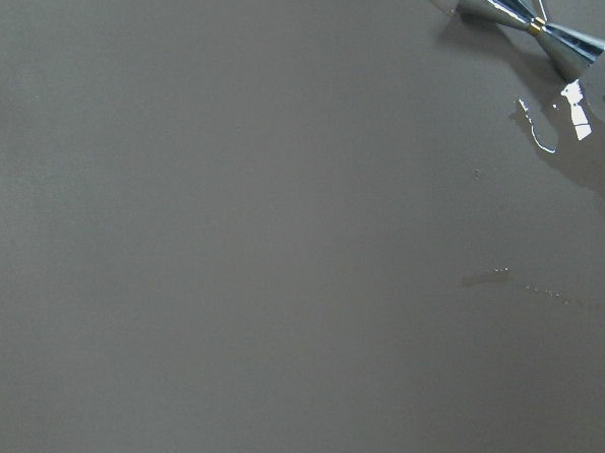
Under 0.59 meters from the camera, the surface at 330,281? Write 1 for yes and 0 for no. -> 1
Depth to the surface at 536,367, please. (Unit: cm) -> The surface at 536,367 sits about 35.6 centimeters away.
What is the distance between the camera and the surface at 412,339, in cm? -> Its depth is about 36.2 centimeters.
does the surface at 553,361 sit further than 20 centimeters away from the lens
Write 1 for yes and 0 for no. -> 1
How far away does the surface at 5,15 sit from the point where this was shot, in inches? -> Close to 16.9 inches.
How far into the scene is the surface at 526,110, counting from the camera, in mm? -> About 400 millimeters.
